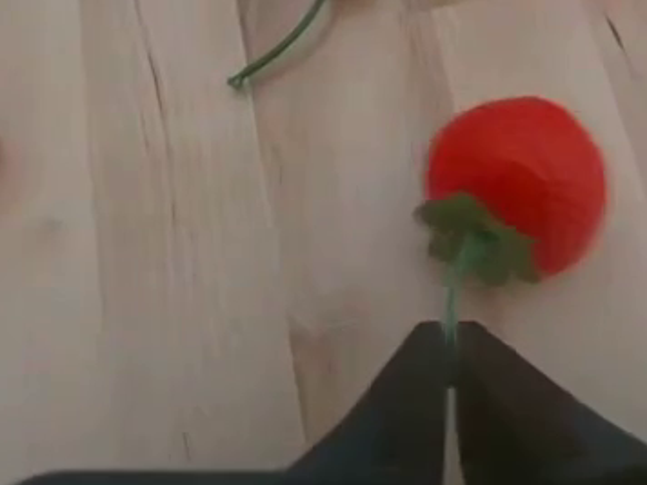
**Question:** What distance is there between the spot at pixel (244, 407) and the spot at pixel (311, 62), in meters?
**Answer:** 0.093 m

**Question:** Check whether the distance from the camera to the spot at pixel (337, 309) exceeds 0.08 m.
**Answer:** yes

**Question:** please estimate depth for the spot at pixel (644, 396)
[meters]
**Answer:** 0.127 m

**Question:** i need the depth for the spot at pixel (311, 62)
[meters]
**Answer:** 0.164 m

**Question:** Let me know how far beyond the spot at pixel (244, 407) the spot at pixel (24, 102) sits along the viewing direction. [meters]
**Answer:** 0.033 m

